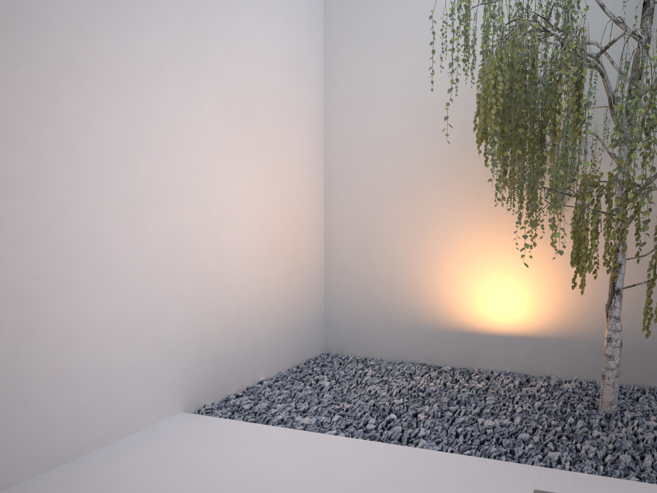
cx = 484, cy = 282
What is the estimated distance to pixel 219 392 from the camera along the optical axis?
341 cm

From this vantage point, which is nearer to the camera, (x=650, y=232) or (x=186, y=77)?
(x=186, y=77)

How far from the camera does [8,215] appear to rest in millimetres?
2193

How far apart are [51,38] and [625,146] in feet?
9.18

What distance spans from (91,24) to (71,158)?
624 mm

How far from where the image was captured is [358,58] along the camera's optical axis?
4.13 metres

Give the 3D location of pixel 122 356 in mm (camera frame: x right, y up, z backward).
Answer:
(-1807, -373, -2737)

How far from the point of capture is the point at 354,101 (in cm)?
418

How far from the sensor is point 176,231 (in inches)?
118

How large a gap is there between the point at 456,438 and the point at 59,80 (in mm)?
2494

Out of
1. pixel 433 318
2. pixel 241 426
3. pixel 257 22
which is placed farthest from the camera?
pixel 433 318

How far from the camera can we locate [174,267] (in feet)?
9.86

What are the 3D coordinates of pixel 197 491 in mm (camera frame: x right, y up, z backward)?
(-1175, -878, -2275)

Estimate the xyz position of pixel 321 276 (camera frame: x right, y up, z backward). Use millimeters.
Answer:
(-1302, 49, -4405)

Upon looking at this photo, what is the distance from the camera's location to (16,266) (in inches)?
88.0

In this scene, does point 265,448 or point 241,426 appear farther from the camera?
point 241,426

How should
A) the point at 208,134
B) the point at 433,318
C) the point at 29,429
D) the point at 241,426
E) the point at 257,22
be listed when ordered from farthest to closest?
the point at 433,318 → the point at 257,22 → the point at 208,134 → the point at 241,426 → the point at 29,429

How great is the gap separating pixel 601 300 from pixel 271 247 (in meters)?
2.37

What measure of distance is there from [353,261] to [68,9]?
2.38 m

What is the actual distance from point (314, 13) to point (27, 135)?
7.79 ft

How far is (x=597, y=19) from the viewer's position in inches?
142

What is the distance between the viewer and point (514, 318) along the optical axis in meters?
4.03
